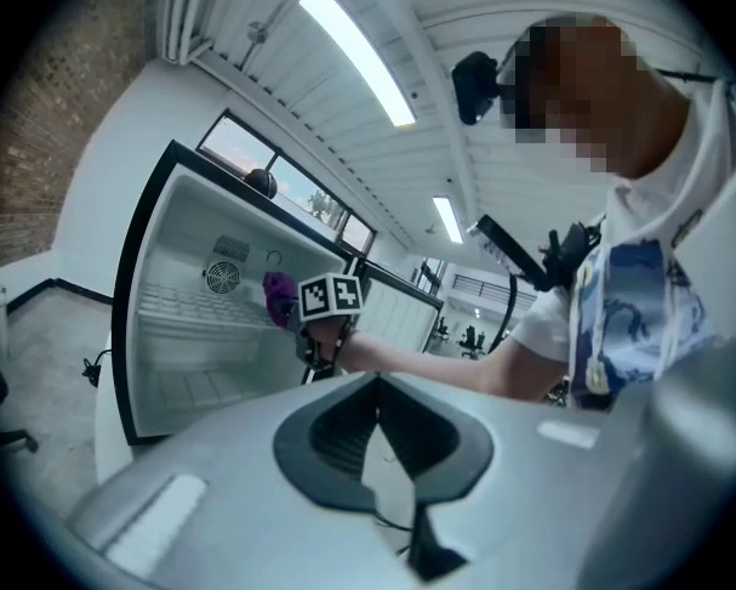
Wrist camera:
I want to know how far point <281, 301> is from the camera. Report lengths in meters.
0.34m.
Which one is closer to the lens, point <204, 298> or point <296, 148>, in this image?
Point <204, 298>.
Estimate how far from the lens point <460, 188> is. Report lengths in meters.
1.96m.
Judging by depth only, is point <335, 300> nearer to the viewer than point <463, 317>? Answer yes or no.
Yes.
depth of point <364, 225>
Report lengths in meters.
3.61m.
